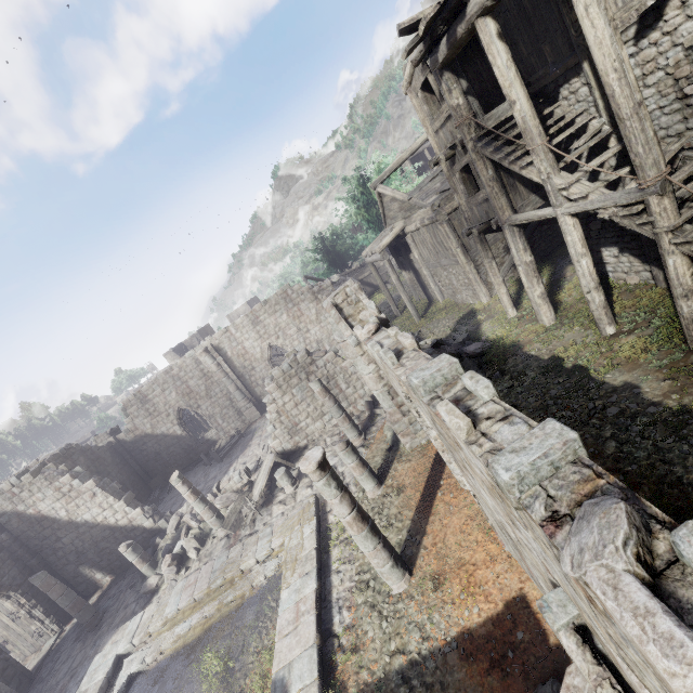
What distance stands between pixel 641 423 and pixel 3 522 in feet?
82.0

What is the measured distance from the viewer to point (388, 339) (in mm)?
8719

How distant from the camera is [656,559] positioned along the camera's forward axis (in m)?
2.18

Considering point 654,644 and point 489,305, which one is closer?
point 654,644

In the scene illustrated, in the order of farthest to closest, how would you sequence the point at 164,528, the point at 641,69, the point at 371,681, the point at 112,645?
the point at 164,528, the point at 112,645, the point at 641,69, the point at 371,681

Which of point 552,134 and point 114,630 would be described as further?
point 114,630

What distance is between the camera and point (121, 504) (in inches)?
659

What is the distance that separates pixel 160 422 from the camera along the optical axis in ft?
85.1

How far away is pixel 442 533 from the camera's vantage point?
827 centimetres

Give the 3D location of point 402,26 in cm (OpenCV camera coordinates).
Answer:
(137, -788, 853)

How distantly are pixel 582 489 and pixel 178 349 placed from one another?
195ft

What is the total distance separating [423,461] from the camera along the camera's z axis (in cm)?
1087

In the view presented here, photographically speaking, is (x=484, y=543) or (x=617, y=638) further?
(x=484, y=543)

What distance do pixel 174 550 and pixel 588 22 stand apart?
2048 centimetres

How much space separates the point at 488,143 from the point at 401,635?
12464 millimetres

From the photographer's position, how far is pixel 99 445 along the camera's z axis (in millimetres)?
25484

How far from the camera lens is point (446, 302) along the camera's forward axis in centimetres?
2162

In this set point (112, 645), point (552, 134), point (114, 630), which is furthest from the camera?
point (114, 630)

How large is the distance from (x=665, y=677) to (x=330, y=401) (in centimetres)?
1254

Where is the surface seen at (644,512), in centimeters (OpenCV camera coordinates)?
(209, 117, 243)

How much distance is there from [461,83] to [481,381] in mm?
9850

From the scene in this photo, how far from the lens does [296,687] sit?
23.4ft

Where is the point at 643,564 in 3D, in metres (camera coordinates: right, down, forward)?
(1.78, 1.31, 2.08)
